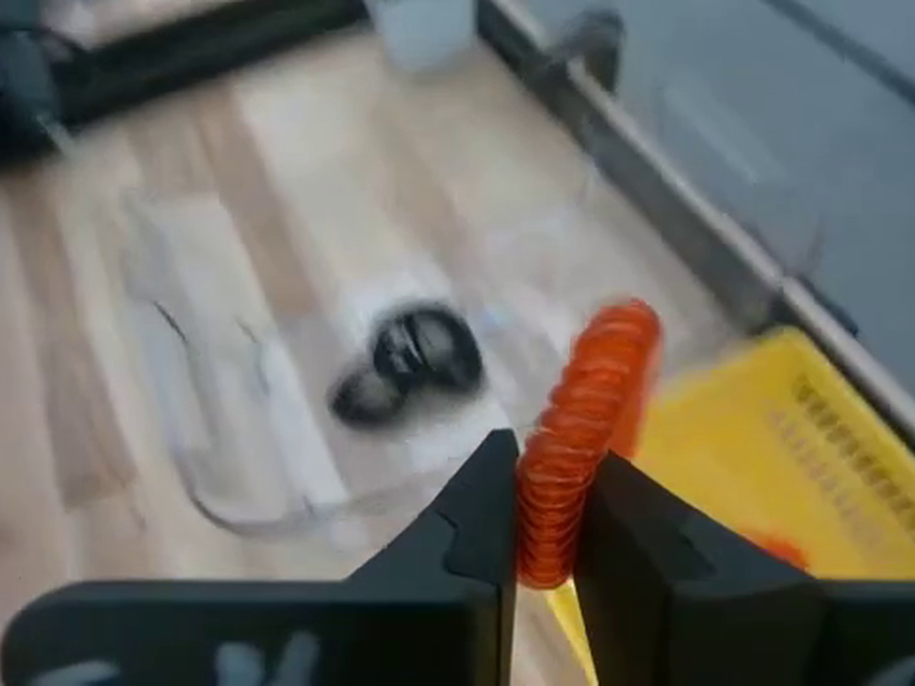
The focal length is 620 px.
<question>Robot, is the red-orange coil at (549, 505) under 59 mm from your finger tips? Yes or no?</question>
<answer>yes</answer>
